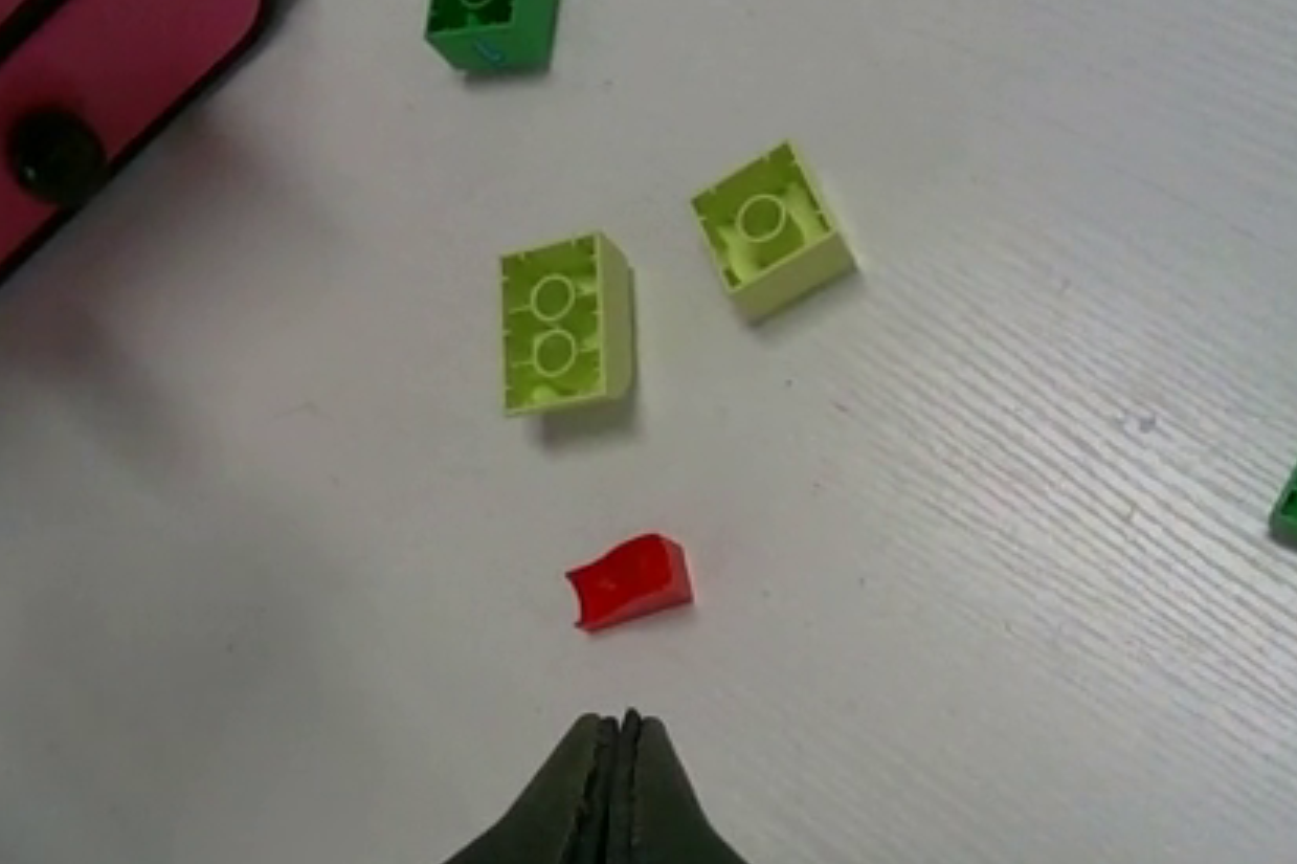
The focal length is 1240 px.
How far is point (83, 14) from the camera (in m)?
0.379
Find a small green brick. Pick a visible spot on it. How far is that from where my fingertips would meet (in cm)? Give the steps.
Where the fingertips would meet: at (620, 746), depth ≈ 14.9 cm
Small green brick: at (569, 309), depth ≈ 33.4 cm
Ahead = object depth - fingertip depth = 33.4 - 14.9 = 18.5 cm
Right of the fingertips ≈ -2.2 cm
Down from the fingertips ≈ -9.8 cm
Straight-line distance = √(ahead² + right² + down²) = √(18.5² + (-2.2)² + (-9.8)²) = 21.1 cm
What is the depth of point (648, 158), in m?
0.356
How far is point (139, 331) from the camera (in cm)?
42.3
